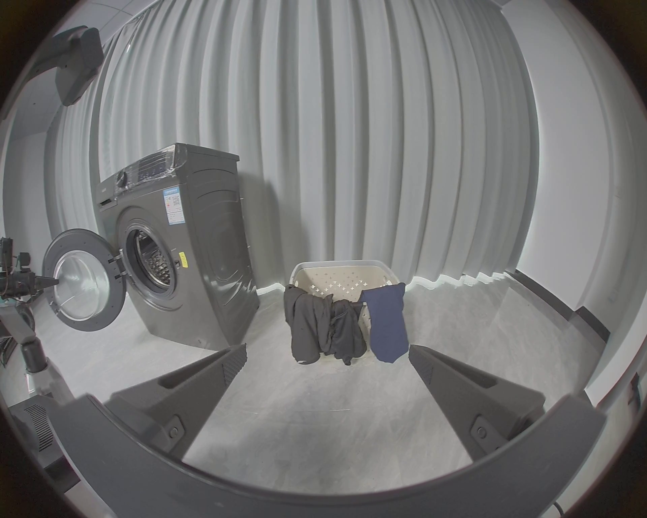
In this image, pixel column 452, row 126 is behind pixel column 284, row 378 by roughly 5.2 inches.
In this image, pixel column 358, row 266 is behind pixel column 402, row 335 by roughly 10.0 inches.
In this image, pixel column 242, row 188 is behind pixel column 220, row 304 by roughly 11.2 inches.
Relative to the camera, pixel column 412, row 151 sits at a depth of 33.1 inches.
